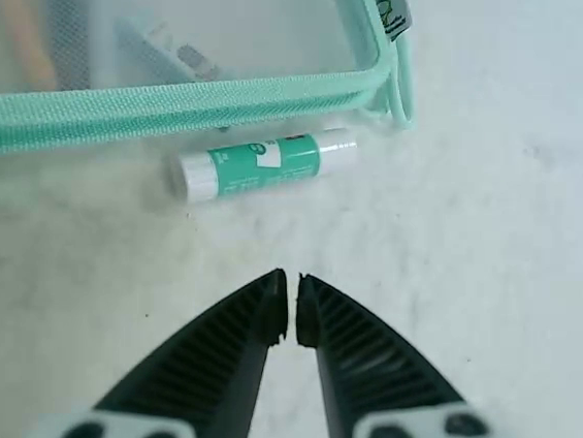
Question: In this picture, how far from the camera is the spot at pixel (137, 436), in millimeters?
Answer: 73

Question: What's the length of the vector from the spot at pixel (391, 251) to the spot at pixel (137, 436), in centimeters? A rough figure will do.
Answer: 17

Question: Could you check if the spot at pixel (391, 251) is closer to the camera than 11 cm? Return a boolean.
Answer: False

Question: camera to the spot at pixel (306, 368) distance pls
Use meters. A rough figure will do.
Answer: 0.19

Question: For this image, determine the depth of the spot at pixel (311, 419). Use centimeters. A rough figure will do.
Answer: 19

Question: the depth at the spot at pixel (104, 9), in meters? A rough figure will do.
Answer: 0.20

